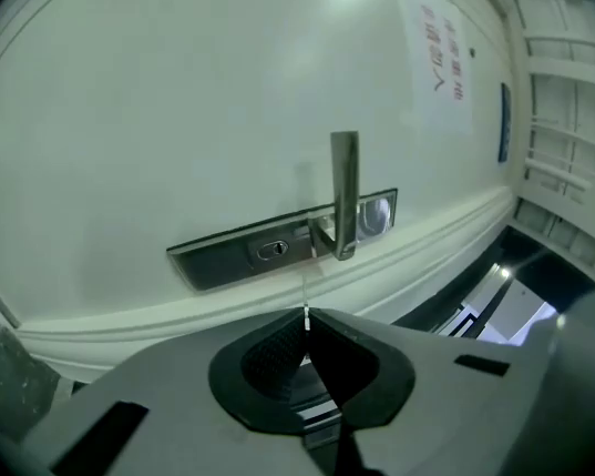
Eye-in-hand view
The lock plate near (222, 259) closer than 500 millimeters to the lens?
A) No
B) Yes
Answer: B) Yes
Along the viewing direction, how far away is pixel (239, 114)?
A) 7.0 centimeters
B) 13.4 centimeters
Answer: B) 13.4 centimeters
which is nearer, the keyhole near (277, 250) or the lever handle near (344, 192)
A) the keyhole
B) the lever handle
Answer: B) the lever handle
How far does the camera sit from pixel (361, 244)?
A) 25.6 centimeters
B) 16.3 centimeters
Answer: A) 25.6 centimeters
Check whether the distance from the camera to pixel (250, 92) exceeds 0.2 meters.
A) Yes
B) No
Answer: B) No
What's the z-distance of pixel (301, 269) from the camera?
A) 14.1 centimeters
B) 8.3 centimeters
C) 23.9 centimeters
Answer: C) 23.9 centimeters
